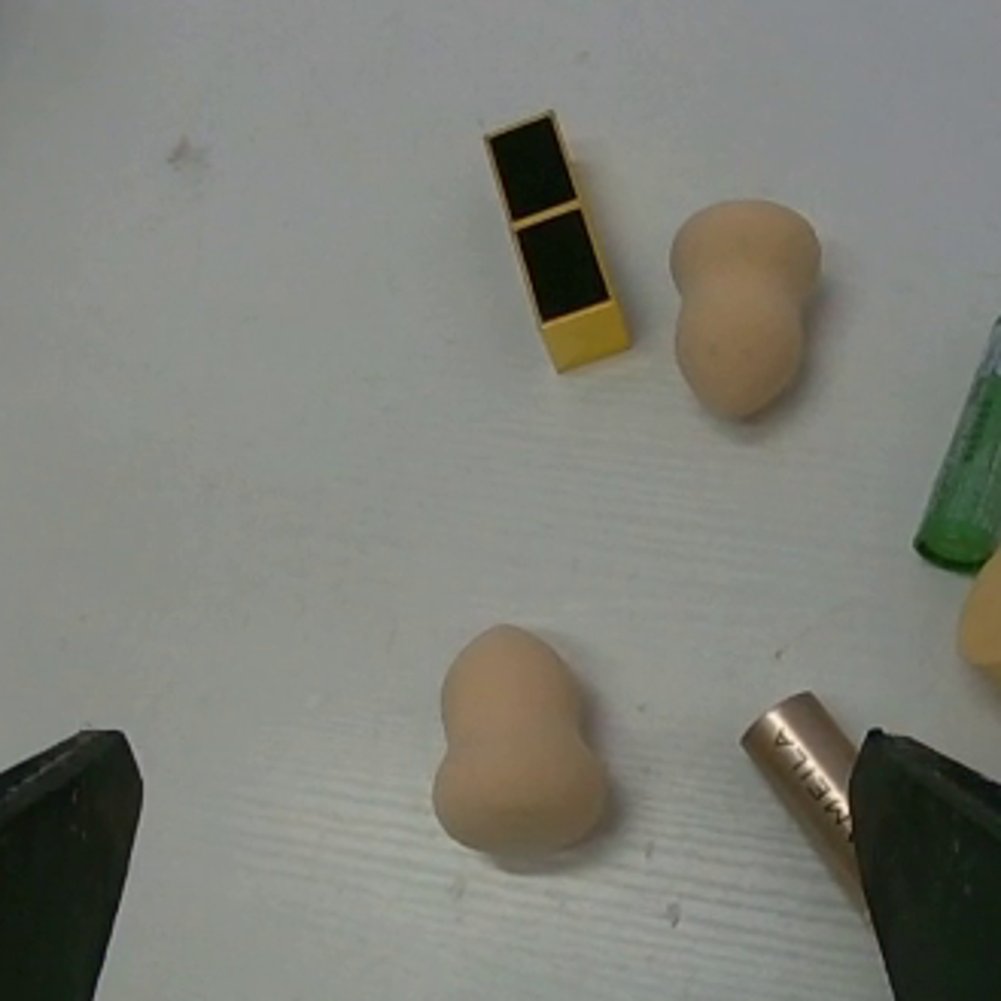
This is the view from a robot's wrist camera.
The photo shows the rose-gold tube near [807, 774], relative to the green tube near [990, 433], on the left.
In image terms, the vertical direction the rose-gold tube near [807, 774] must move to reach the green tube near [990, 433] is up.
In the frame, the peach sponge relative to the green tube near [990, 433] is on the left.
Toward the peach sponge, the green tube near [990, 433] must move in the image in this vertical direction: down.
